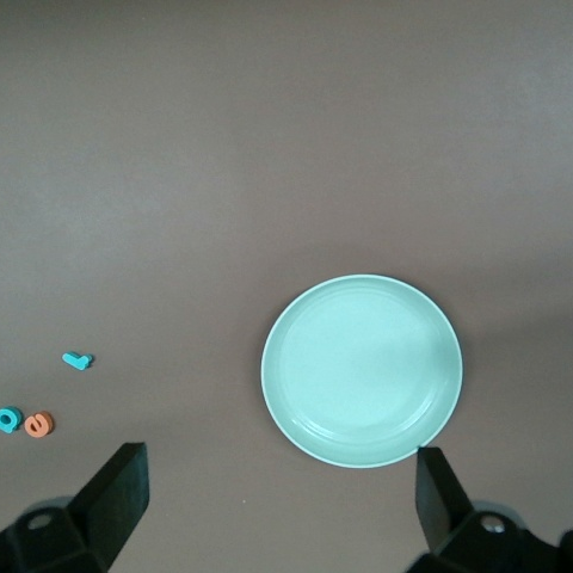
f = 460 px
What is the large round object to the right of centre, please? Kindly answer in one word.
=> Plate
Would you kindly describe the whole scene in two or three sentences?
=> The view looks down on a smooth grey-brown surface with an empty, round, mint-green plate to the right of centre. Towards the left edge are three small pieces, two blue and one orange. The black fingers of a gripper reach in from the two bottom corners.
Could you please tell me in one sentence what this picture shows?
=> A mint-green plate and three small colourful pieces lie on a plain grey-brown surface, with two black gripper fingers visible at the bottom.
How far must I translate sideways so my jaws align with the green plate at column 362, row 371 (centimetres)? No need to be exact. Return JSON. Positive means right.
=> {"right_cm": 6}
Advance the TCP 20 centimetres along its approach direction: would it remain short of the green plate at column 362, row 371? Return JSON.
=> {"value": true}
